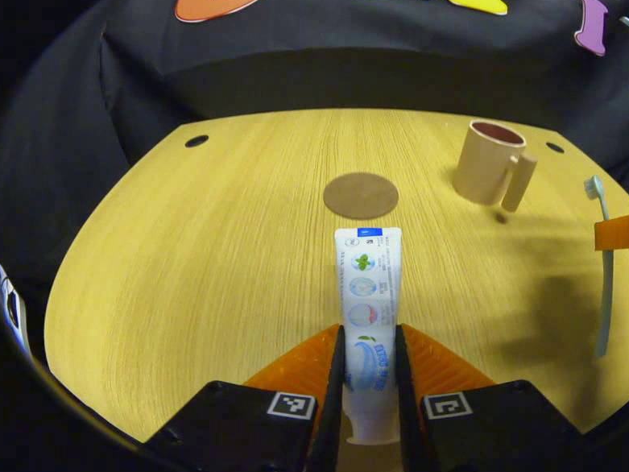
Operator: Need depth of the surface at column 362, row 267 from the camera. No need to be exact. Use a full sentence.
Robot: Relative to the camera, the surface at column 362, row 267 sits at a depth of 14 centimetres.
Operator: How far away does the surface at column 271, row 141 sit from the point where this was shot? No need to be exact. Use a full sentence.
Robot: Measured from the camera, the surface at column 271, row 141 is 39 centimetres away.
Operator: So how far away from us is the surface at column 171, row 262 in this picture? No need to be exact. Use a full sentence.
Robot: Looking through the camera, the surface at column 171, row 262 is about 24 centimetres away.
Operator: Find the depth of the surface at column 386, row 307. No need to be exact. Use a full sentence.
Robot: The distance from the camera to the surface at column 386, row 307 comes out to 13 centimetres.
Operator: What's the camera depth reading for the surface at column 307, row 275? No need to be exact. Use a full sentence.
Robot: Seen from the camera, the surface at column 307, row 275 lies at a depth of 21 centimetres.
